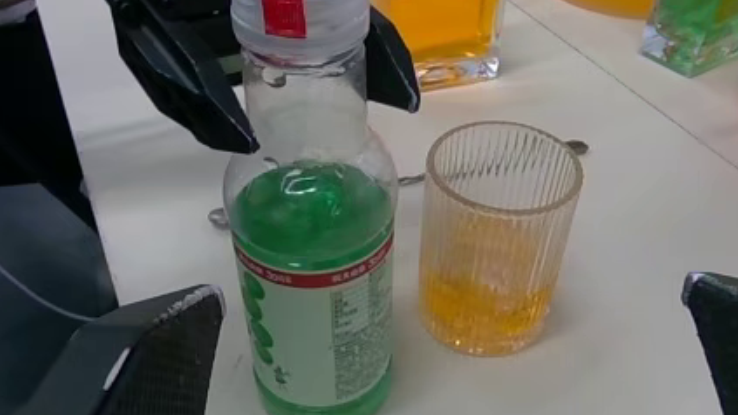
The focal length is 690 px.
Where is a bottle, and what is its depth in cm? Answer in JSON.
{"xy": [311, 199], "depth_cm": 21.9}
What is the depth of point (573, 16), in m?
0.614
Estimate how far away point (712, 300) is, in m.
0.097
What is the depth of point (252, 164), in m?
0.222
